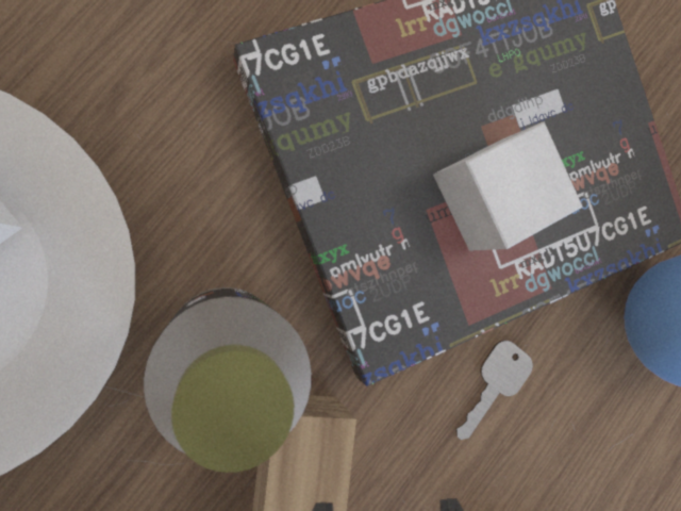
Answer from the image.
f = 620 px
Say whether the bottle @ (228,381) sits closer to the lens than the box @ (430,110) does.
Yes
Does the camera see the key @ (497,381) at a greater distance than the block @ (310,461)?
Yes
Give the depth of pixel (584,326) relative to the camera.
322mm
From the camera, how far is pixel (6,455)?
252mm
How far is pixel (397,484) from where the picture was taken?
301mm
